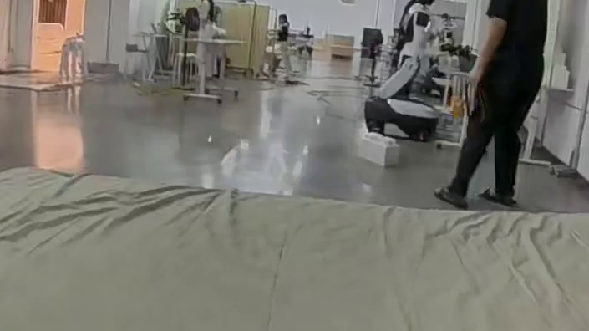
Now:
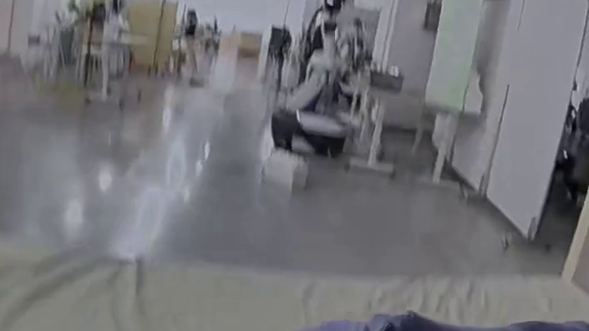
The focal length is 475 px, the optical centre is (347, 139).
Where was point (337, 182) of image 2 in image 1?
[429, 160]
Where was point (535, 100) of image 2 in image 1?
out of view
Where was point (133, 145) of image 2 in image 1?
[232, 134]
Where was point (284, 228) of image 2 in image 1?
[376, 201]
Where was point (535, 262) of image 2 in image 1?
out of view
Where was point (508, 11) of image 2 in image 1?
out of view
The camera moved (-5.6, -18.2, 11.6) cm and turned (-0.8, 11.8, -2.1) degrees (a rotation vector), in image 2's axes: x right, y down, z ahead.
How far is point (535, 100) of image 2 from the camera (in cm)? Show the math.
Same point in image 1: out of view, so can't triangulate
Depth by eye ~ 325.0 cm
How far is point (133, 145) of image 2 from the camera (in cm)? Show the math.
Same point in image 1: (232, 134)
Lens distortion: too large to triangulate
Depth by eye ~ 371.9 cm
